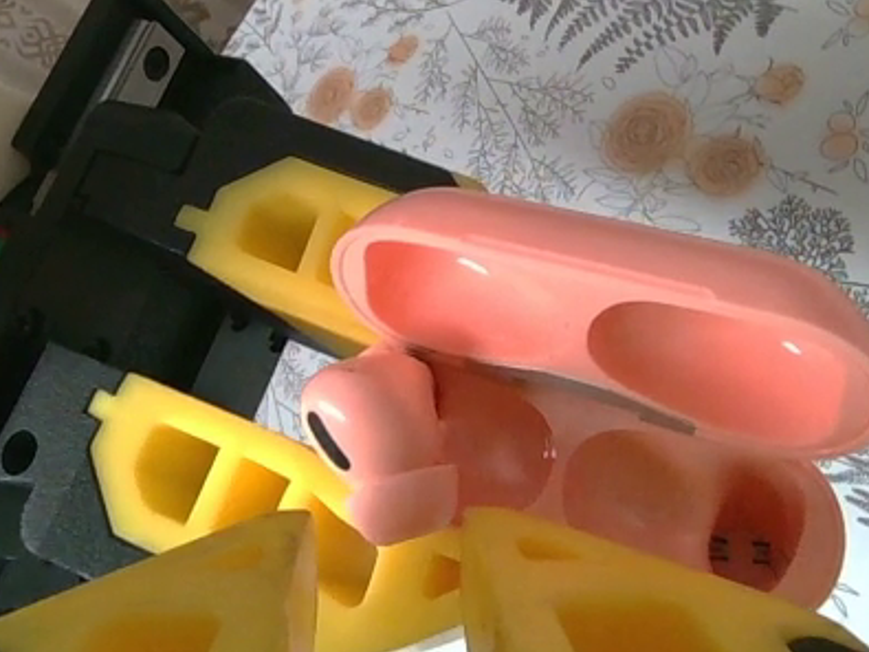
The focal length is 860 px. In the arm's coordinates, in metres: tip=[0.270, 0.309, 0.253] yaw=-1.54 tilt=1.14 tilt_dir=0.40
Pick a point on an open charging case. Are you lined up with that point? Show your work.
Open charging case: at (614, 355)
Going straight down, the gripper lands at: (389, 547)
Offset right in the picture ≈ 0.027 m
Offset up in the picture ≈ 0.017 m
Picture right, in the arm's axes = (cos(yaw), sin(yaw)) = (cos(-1.54), sin(-1.54)) = (0.031, -1.000)
Picture up, in the arm's axes = (-sin(yaw), cos(yaw)) = (1.000, 0.031)
Move = offset right × picture right + offset up × picture up = 0.027 × (0.031, -1.000) + 0.017 × (1.000, 0.031) = (0.018, -0.026) m
Target = tip + move = (0.270, 0.309) + (0.018, -0.026) = (0.288, 0.283) m
Distance to move = √(0.018² + (-0.026)²) = 0.032 m
Lined up (within 0.02 m)? 0.032 ≥ 0.02, so no
